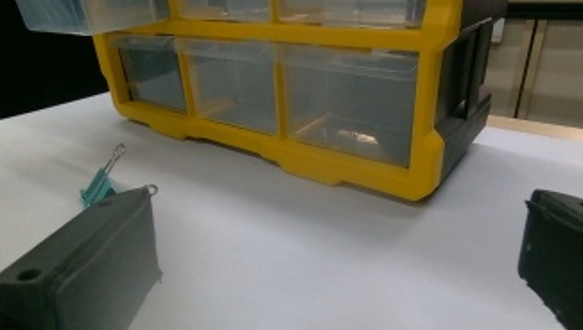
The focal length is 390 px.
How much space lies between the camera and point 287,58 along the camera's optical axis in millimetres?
293

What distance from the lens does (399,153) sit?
27.8cm

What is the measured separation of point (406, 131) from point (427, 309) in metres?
0.123

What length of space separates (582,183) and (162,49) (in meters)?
0.379

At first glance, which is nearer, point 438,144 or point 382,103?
point 438,144

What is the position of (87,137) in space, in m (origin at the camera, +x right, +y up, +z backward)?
(-0.227, 0.031, -0.437)

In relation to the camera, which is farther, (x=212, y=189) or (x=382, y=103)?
(x=212, y=189)

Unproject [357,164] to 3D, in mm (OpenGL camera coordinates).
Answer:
(50, 0, -289)

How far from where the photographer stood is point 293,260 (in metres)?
0.231

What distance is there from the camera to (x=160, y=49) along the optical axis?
381 mm

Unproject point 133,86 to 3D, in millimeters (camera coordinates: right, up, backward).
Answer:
(-184, 91, -461)

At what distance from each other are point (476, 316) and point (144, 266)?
0.167m

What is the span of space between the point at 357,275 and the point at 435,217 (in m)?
0.080

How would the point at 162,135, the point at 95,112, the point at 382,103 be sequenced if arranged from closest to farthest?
1. the point at 382,103
2. the point at 162,135
3. the point at 95,112

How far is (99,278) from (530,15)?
142.3cm

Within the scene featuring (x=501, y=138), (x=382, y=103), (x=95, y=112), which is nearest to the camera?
(x=382, y=103)

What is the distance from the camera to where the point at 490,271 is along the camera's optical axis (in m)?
0.213

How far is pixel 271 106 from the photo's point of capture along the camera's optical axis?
1.110ft

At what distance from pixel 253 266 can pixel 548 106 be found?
1.420 meters

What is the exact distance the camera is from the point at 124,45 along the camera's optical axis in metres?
0.418

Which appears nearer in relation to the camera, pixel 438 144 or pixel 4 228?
pixel 438 144

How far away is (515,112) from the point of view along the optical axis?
1367 millimetres

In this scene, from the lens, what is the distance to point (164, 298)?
0.210 metres
